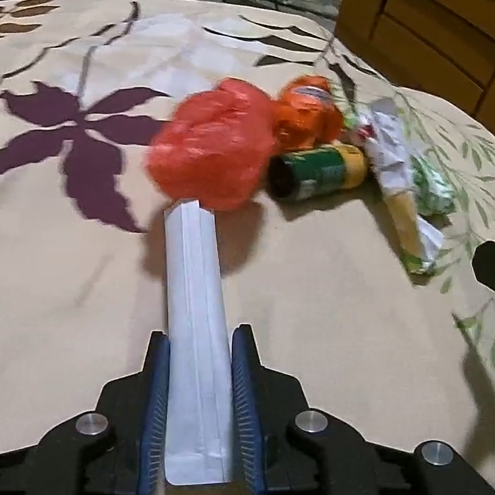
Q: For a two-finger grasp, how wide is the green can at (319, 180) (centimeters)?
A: 2.3
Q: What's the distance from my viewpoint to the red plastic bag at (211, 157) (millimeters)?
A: 149
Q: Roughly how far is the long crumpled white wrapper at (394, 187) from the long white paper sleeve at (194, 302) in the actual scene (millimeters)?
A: 121
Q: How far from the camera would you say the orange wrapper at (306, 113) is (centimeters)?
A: 20.3
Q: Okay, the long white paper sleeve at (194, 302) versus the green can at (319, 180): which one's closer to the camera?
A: long white paper sleeve
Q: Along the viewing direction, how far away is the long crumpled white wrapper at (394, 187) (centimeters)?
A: 18.5
